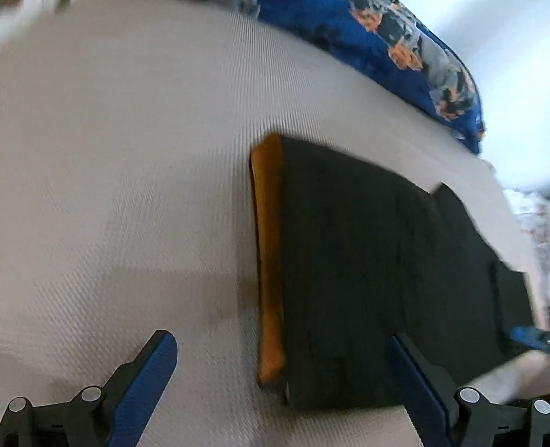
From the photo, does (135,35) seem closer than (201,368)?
No

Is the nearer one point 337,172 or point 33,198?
point 33,198

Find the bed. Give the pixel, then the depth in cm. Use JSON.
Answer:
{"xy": [90, 199], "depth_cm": 13.4}

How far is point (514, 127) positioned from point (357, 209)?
0.982 m

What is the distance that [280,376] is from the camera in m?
0.129

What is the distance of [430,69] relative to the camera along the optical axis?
17.51 inches

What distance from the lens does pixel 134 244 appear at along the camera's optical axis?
0.135m

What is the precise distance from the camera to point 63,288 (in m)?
0.107

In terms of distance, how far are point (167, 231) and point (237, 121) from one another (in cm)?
11.5

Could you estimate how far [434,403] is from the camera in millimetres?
63

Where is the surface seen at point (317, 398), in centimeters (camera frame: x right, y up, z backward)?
(2.1, -8.6, -12.5)

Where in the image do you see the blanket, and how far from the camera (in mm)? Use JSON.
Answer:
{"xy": [355, 24], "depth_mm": 380}

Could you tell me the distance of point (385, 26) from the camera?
0.396 m

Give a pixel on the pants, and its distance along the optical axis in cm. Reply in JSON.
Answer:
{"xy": [373, 274], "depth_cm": 17.9}

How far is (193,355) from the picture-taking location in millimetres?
123

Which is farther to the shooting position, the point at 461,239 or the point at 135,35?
the point at 461,239

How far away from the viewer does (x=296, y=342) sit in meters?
0.133

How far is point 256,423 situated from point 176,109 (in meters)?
0.209

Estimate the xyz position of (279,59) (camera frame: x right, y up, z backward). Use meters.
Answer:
(0.005, 0.204, -0.321)

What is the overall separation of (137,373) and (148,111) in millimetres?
173
